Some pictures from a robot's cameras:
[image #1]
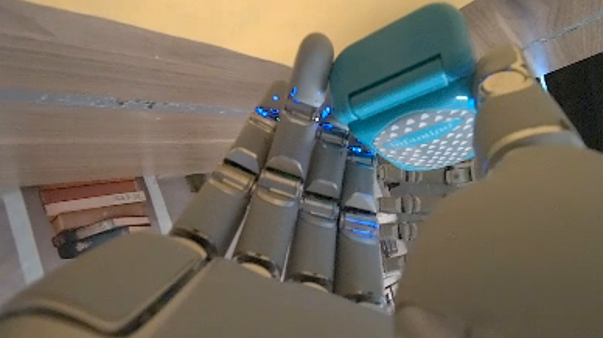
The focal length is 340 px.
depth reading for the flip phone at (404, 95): 11.6 cm.
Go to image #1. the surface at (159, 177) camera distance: 55.7 cm.
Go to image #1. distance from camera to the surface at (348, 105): 12.6 cm.
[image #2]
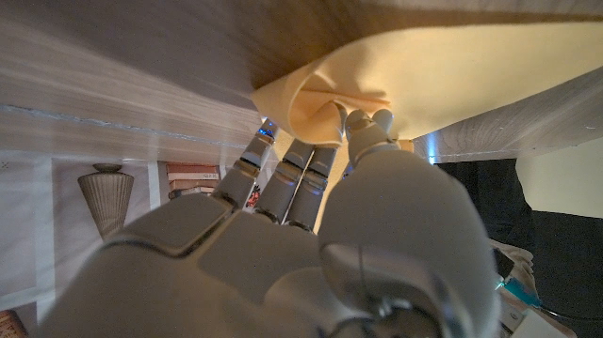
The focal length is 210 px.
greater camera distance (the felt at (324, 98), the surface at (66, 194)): The surface at (66, 194).
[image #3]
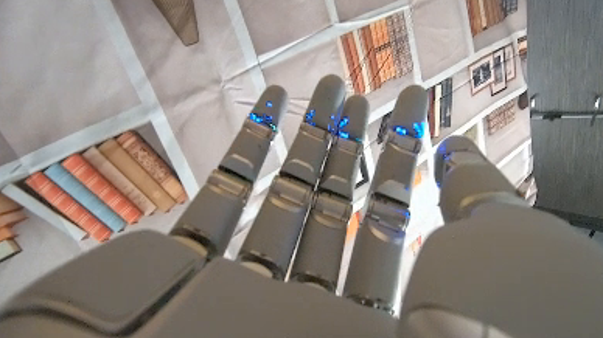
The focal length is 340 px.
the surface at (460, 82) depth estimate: 80.4 cm.
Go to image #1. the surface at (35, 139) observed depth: 31.2 cm.
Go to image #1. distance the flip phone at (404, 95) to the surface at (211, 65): 19.1 cm.
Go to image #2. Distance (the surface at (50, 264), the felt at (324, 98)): 47.2 cm.
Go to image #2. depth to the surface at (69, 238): 33.7 cm.
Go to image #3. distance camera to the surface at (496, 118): 92.0 cm.
